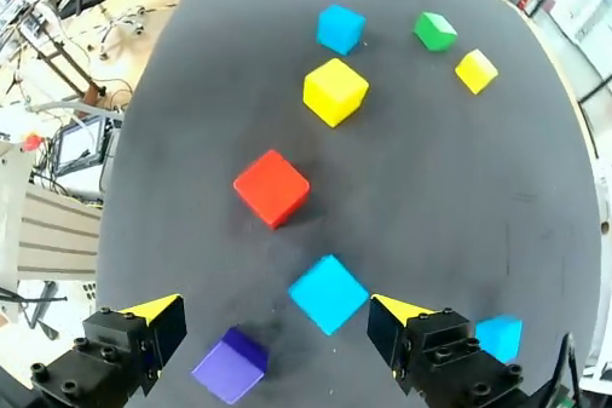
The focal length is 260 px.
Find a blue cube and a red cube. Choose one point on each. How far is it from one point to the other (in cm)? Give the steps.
Blue cube: at (327, 292), depth ≈ 12.1 cm
Red cube: at (271, 185), depth ≈ 13.2 cm
Gap in the image plane ≈ 6.0 cm
Depth gap = 13.2 - 12.1 = 1.1 cm
Straight-line distance = √(gap in the image plane² + depth gap²) = √(6.0² + 1.1²) = 6.1 cm
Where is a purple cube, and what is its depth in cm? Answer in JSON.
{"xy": [229, 366], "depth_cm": 11.2}
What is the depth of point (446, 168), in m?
0.167
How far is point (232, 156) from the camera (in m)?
0.167
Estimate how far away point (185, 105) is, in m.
0.176
